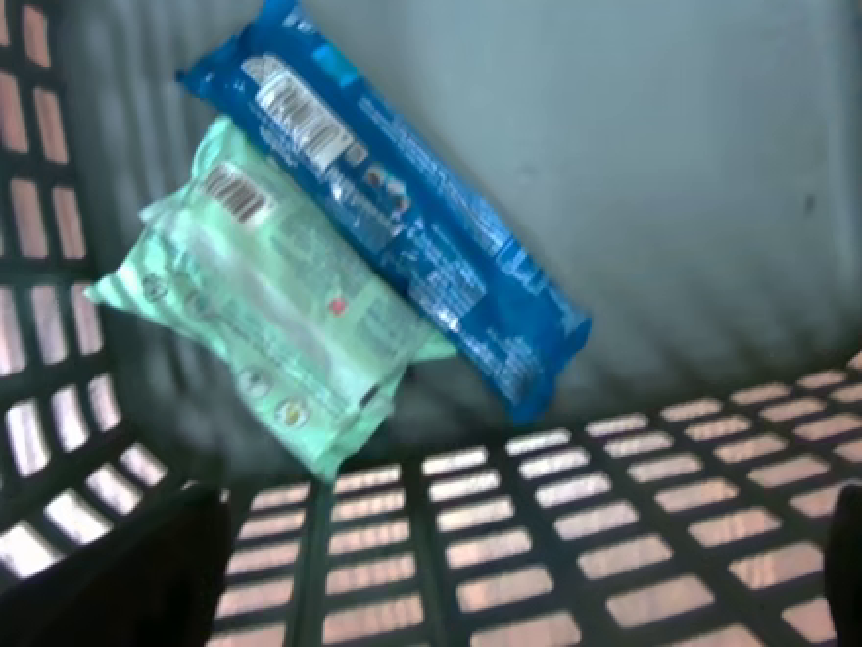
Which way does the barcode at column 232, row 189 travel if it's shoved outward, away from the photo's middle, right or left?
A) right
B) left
B
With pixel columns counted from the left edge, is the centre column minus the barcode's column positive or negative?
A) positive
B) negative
A
